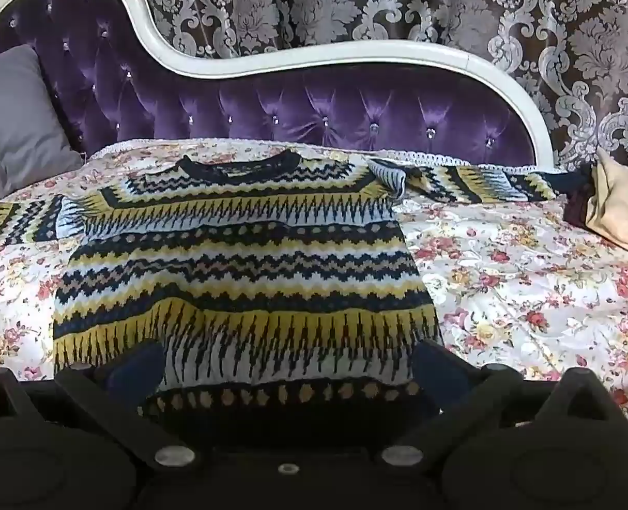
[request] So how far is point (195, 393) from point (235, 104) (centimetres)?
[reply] 57.8 centimetres
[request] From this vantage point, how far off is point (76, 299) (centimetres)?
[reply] 33.8 centimetres
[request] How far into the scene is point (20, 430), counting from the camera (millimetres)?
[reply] 49 millimetres
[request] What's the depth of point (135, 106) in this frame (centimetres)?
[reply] 72.7 centimetres
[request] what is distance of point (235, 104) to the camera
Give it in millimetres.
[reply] 679 millimetres
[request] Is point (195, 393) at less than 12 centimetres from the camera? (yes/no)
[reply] no
